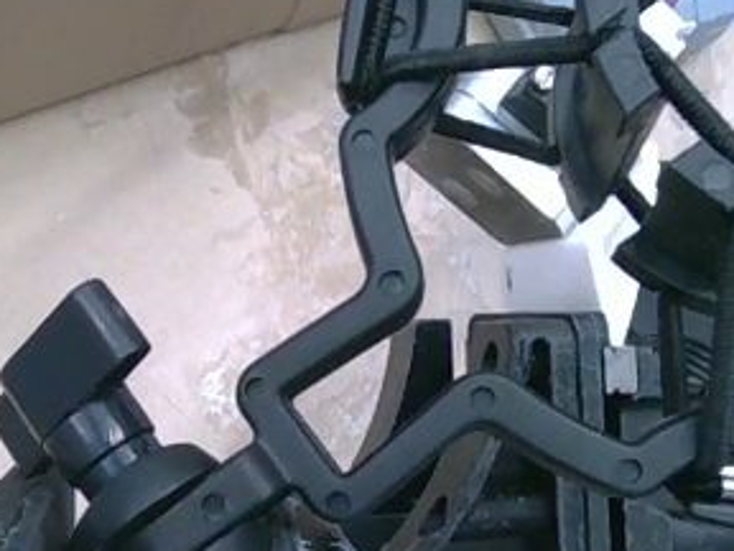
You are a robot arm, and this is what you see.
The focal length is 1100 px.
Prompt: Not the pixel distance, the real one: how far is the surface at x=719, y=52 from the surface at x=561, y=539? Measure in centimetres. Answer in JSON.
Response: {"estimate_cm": 46.3}

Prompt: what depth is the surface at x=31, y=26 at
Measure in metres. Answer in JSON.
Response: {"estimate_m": 0.377}

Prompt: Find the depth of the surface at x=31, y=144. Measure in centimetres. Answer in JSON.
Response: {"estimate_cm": 44.5}

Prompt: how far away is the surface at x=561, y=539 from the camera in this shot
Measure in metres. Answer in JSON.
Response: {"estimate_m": 0.212}

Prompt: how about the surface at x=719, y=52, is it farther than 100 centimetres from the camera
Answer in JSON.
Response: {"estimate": false}

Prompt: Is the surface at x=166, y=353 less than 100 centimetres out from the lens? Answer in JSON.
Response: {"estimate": true}

